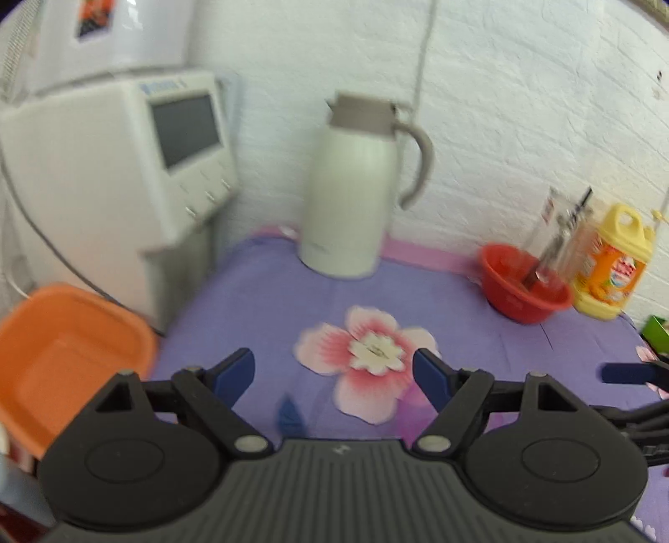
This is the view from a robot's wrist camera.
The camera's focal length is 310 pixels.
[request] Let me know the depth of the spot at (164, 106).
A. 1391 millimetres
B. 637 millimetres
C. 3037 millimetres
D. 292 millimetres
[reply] D
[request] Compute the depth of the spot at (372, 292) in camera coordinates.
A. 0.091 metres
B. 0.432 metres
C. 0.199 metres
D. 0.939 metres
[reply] B
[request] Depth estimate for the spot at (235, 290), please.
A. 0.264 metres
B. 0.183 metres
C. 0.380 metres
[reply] C
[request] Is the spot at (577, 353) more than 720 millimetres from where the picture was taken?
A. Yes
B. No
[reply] B
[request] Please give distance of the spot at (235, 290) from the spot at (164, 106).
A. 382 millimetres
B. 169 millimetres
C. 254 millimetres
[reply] C
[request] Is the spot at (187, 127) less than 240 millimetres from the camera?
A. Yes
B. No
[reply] B
